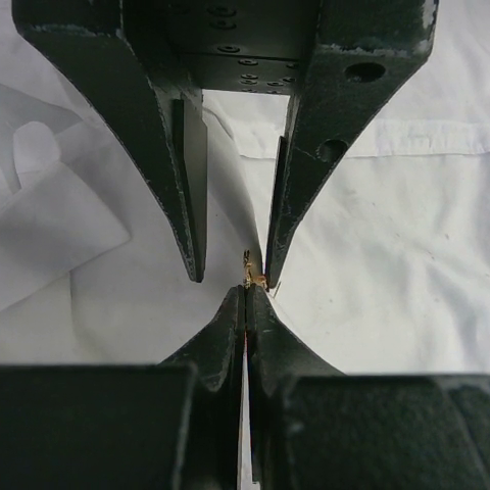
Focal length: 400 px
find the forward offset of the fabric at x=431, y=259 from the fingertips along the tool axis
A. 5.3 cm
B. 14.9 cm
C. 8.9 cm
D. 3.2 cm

C

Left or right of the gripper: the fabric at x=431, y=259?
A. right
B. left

A

